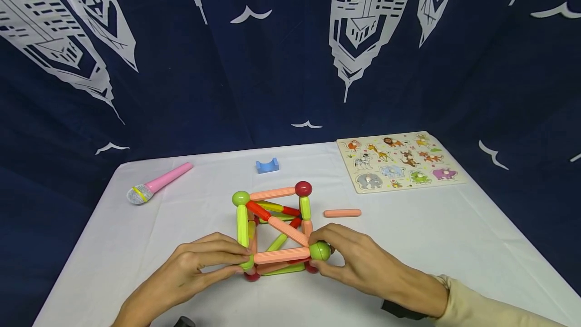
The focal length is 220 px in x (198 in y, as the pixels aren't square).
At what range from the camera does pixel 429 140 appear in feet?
2.217

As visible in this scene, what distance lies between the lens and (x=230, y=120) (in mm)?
574

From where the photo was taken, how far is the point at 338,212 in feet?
1.689

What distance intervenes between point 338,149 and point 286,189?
1.061 feet

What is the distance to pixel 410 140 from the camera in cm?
68.0

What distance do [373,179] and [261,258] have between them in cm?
39.1

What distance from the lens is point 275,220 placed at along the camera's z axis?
0.378 m

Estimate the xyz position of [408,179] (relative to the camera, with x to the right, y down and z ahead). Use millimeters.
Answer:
(333, 46, 580)

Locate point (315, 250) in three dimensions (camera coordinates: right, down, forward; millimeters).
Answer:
(47, 146, 331)

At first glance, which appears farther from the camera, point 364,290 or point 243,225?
point 243,225

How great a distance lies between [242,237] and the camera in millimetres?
351

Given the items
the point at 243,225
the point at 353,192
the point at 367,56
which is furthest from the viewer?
the point at 353,192

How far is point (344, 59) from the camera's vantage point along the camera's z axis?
1.531ft

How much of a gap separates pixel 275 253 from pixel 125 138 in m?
0.545

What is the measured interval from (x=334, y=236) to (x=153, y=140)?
0.566 meters

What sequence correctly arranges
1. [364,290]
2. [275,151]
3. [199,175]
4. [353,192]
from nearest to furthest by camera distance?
[364,290], [353,192], [199,175], [275,151]

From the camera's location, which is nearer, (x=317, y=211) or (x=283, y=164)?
(x=317, y=211)

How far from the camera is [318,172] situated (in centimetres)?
60.8

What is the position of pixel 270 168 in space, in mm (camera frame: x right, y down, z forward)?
(-40, 14, 615)

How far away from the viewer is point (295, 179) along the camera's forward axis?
60.1cm

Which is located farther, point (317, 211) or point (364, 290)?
point (317, 211)

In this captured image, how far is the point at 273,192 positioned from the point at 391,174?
1.210ft

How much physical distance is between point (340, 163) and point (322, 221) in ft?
0.682
